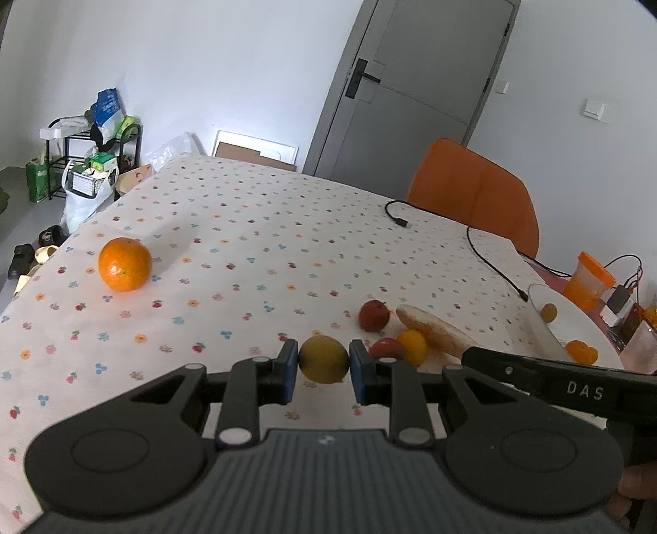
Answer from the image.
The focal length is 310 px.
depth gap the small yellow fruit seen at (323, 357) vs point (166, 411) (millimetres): 72
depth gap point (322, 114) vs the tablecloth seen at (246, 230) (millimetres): 1175
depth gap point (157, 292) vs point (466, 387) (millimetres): 113
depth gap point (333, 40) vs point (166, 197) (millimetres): 953
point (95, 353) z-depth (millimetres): 136
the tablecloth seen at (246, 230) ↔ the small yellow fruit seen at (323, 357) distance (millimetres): 201
